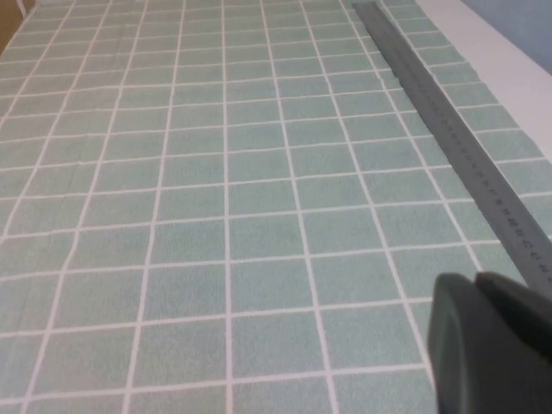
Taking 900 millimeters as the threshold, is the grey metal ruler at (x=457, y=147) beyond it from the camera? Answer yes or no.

No

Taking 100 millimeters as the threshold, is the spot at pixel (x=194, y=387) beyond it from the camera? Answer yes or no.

Yes

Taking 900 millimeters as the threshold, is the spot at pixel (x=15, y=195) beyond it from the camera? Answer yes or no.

No

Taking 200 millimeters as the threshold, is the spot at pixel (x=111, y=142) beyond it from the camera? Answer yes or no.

Yes

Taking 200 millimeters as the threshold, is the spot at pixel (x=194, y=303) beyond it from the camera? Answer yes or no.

Yes

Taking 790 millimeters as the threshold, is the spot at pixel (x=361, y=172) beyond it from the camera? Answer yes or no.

No

